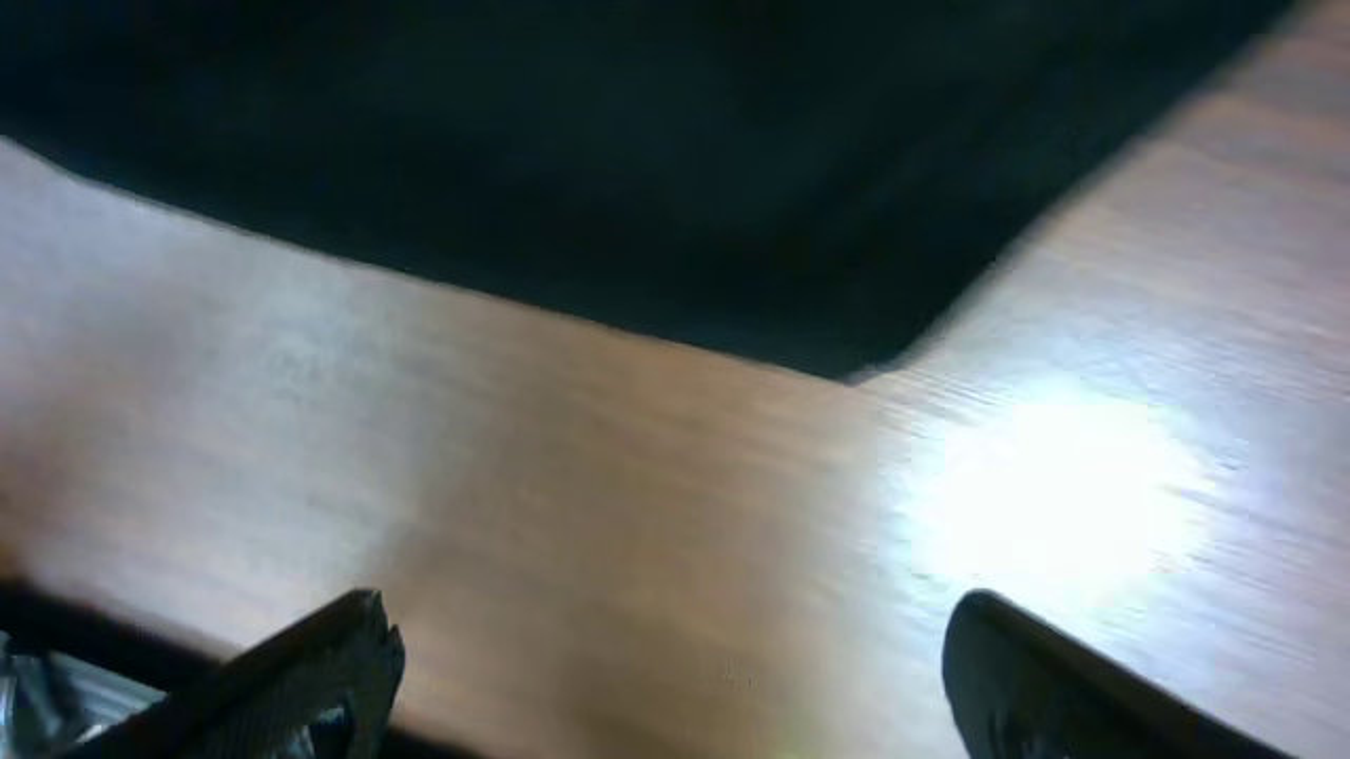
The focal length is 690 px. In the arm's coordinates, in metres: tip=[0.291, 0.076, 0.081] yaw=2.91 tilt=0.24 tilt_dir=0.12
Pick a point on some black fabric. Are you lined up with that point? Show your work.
Black fabric: at (733, 176)
Going straight down, the gripper lands at: (751, 346)
Gap right in the picture ≈ -0.007 m
Gap up in the picture ≈ 0.042 m
Picture right, in the arm's axes = (cos(yaw), sin(yaw)) = (cos(2.91), sin(2.91)) = (-0.973, 0.230)
Picture up, in the arm's axes = (-sin(yaw), cos(yaw)) = (-0.230, -0.973)
Move = gap right * picture right + gap up * picture up = -0.007 * (-0.973, 0.230) + 0.042 * (-0.230, -0.973) = (-0.003, -0.042) m
Goal = tip + move = (0.291, 0.076) + (-0.003, -0.042) = (0.288, 0.034) m
Distance to move = sqrt((-0.003)^2 + (-0.042)^2) = 0.042 m
Lined up (within 0.02 m)? 0.042 >= 0.02, so no
